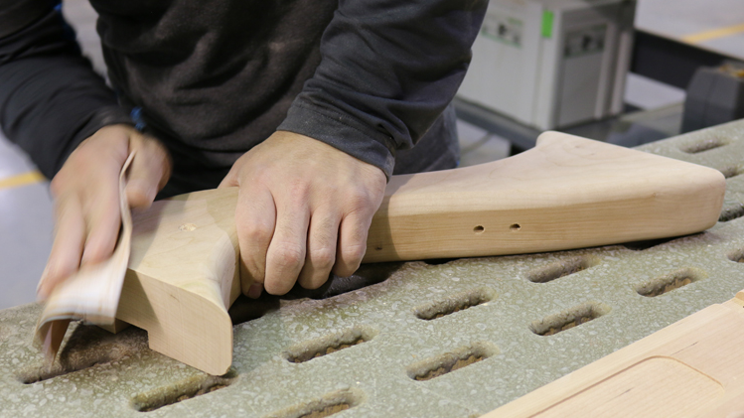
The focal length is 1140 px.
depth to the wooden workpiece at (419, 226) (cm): 83.9
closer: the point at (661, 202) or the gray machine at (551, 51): point at (661, 202)
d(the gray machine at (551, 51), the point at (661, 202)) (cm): 97.3
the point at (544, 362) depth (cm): 73.9
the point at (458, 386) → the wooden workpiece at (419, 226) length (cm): 15.7
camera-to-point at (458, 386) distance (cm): 72.0
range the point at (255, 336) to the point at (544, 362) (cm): 19.3
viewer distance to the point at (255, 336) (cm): 77.0
